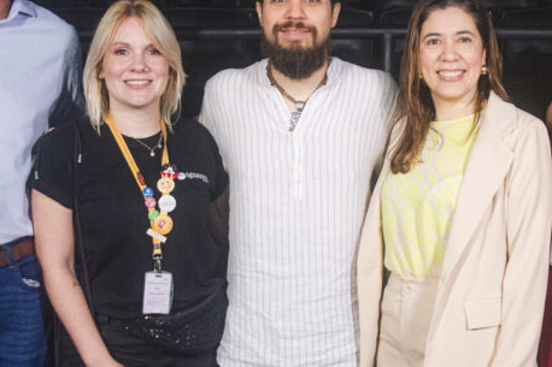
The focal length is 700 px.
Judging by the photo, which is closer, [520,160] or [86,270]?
[520,160]

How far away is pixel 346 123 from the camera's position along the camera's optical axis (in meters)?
1.61

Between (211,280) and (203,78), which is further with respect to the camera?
(203,78)

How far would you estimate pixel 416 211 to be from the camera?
4.79ft

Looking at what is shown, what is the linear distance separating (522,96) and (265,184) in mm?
1896

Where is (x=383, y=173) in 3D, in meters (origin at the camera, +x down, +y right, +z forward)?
(-0.02, 0.24, 1.54)

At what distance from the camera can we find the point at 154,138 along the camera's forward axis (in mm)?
1634

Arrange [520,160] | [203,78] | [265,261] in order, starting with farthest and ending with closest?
[203,78] > [265,261] > [520,160]

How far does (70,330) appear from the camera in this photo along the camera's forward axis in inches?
61.8

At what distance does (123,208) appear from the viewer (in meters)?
1.56

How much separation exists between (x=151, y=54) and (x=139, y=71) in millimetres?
50

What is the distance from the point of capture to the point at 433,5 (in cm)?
148

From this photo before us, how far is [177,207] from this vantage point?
1.58m

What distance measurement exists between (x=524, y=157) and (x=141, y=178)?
0.82 metres

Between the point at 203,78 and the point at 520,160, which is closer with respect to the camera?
the point at 520,160

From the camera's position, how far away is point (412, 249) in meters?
1.46

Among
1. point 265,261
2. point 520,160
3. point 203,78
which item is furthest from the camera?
point 203,78

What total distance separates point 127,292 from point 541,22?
2756mm

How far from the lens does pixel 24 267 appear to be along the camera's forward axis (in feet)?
5.79

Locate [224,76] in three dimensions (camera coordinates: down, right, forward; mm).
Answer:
(-266, -120, 1757)

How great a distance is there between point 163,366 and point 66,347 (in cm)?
23

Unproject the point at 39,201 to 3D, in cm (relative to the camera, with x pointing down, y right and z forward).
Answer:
(3, -49, 159)

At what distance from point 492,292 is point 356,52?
2175 mm
